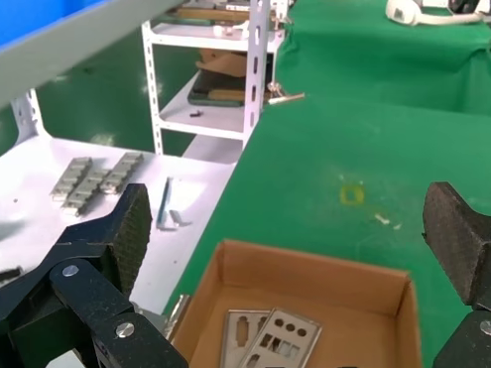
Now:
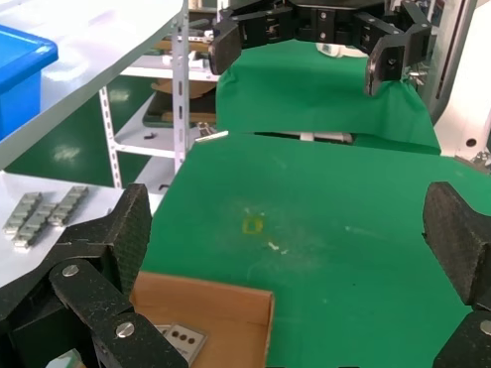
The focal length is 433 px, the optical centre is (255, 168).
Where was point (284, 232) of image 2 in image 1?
[392, 204]
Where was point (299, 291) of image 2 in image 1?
[426, 274]
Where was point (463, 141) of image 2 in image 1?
out of view
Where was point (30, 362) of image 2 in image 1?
on the gripper
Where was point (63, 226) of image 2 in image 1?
[118, 194]
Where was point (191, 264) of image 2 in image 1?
[284, 237]
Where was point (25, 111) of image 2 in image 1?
out of view
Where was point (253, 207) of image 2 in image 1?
[349, 174]
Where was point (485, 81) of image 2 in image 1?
out of view
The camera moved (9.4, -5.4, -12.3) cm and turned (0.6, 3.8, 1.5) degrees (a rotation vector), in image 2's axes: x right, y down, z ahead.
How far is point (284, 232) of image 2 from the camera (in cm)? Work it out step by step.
Same point in image 1: (392, 204)
Lens distortion: small
Corrected for the turn = (392, 204) rotated by (-0.6, -3.8, -1.5) degrees = (362, 205)
Parallax in x = 362 - 284 = 78 px
Pixels from centre = 362 - 255 = 107 px
Depth = (focal length * move right - pixels from centre * move ahead) / parallax = (433 * 9.4 - 107 * (-12.3)) / 78 = (4070.2 - (-1316.1)) / 78 = 5386.3 / 78 = 69.1 cm
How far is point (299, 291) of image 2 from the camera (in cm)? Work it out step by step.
Same point in image 1: (426, 274)
Lens distortion: small
Corrected for the turn = (426, 274) rotated by (-0.6, -3.8, -1.5) degrees = (397, 272)
Parallax in x = 397 - 299 = 98 px
Pixels from centre = 397 - 255 = 142 px
Depth = (focal length * move right - pixels from centre * move ahead) / parallax = (433 * 9.4 - 142 * (-12.3)) / 98 = (4070.2 - (-1746.6)) / 98 = 5816.8 / 98 = 59.4 cm
